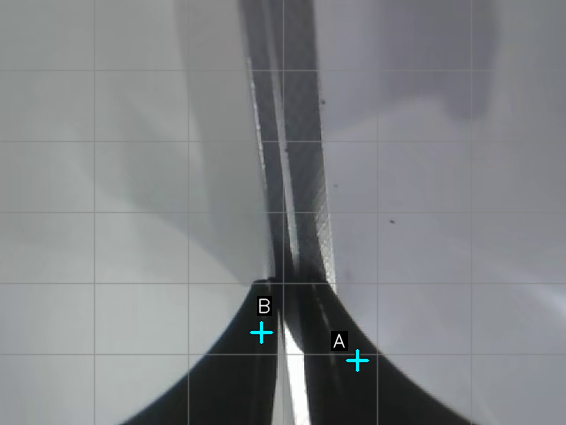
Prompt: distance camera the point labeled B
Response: That's 8.9 centimeters.

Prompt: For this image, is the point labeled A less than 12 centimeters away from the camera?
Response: yep

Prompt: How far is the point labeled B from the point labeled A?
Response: Around 2.1 centimeters.

